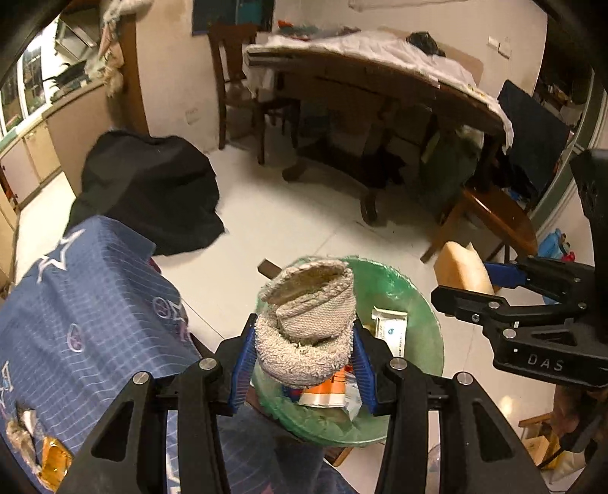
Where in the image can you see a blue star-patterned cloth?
(83, 304)

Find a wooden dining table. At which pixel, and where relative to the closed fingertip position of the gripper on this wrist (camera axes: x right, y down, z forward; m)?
(380,79), offset (0.184, -0.462, 0.283)

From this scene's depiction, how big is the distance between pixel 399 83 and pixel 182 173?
0.959 metres

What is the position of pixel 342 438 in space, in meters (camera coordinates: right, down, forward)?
(0.039, 0.181, 0.181)

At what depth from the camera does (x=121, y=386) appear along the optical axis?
0.505 feet

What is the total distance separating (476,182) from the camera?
73.4 cm

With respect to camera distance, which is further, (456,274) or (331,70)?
(331,70)

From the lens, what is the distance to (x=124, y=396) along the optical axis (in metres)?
0.049

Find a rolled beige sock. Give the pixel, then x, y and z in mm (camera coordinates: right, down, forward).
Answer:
(307,326), at (2, 27, 92)

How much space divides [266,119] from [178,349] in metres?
1.983

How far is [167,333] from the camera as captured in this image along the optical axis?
0.847ft

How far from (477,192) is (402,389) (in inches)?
36.32

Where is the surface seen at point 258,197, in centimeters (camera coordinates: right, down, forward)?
(-22.4, -30.7, 113.0)

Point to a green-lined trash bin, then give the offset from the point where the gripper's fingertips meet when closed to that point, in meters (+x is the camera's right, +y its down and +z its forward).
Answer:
[418, 300], offset (0.157, 0.022, 0.158)

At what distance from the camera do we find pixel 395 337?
0.997ft

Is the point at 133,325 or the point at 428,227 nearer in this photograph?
the point at 133,325

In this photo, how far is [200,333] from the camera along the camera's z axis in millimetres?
700

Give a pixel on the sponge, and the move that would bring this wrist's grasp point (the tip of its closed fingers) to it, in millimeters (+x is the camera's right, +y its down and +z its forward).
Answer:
(461,269), offset (104, -27, -3)

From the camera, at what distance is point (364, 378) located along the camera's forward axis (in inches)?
3.06

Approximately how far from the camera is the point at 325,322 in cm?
9.2

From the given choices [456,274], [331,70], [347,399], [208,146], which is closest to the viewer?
[456,274]

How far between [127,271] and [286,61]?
67.6 cm
